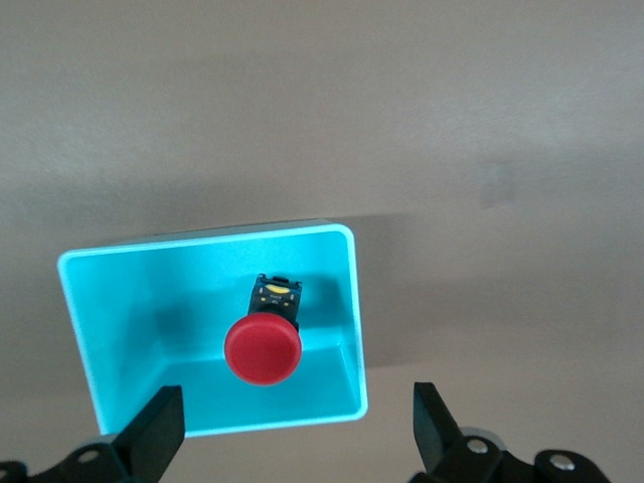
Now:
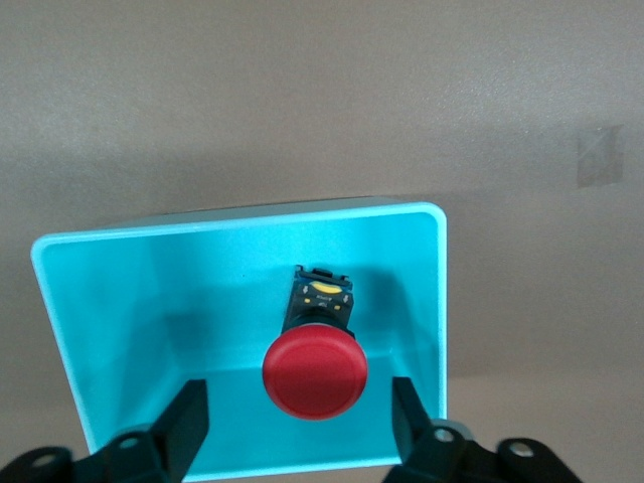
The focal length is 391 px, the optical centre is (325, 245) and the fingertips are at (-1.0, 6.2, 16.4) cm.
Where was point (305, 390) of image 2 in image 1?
[255, 362]
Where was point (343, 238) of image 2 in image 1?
[297, 252]
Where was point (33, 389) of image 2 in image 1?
[52, 380]
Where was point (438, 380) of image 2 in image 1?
[359, 362]
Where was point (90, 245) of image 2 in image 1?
[99, 258]
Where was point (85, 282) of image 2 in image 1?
[95, 286]
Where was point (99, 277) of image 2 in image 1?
[105, 282]
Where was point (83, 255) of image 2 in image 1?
[93, 266]
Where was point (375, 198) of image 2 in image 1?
[320, 220]
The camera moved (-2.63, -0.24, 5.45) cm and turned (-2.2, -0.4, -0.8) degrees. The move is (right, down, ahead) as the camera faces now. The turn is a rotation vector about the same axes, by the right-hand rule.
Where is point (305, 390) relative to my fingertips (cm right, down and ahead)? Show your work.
Same point in image 1: (255, 362)
Lens distortion: small
With the camera's turn undone = (255, 362) rotated by (2.2, 0.4, 0.8) degrees = (257, 345)
Parallax in x = 257 - 305 = -48 px
Pixels from centre = 257 - 325 = -68 px
Depth = (focal length × move right - pixels from centre × move ahead) / parallax = (391 × (-2.63) - (-68) × 5.45) / (-48) = (-1028.33 - (-370.6)) / (-48) = -657.73 / (-48) = 13.7 cm
Right of the camera = (x - centre x) × depth / focal length = (305 - 325) × 13.7 / 391 = -0.7 cm
Down from the camera = (y - centre y) × depth / focal length = (390 - 245) × 13.7 / 391 = 5.1 cm
From the fingertips = (right, down, depth) - fingertips = (-0.7, 5.1, 13.7) - (-1.0, 6.2, 16.4) = (0.3, -1.1, -2.7) cm
Between the fingers? maybe
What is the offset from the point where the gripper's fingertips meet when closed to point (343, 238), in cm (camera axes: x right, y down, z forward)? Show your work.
Same point in image 1: (297, 252)
Lens distortion: small
With the camera's turn undone = (297, 252) rotated by (2.2, 0.4, 0.8) degrees = (300, 237)
Parallax in x = 300 - 343 = -43 px
Pixels from centre = 300 - 325 = -25 px
Depth = (focal length × move right - pixels from centre × move ahead) / parallax = (391 × (-2.63) - (-25) × 5.45) / (-43) = (-1028.33 - (-136.25)) / (-43) = -892.08 / (-43) = 20.7 cm
Right of the camera = (x - centre x) × depth / focal length = (343 - 325) × 20.7 / 391 = 1.0 cm
Down from the camera = (y - centre y) × depth / focal length = (238 - 245) × 20.7 / 391 = -0.4 cm
From the fingertips = (right, down, depth) - fingertips = (1.0, -0.4, 20.7) - (-1.0, 6.2, 16.4) = (2.0, -6.6, 4.3) cm
Between the fingers? no
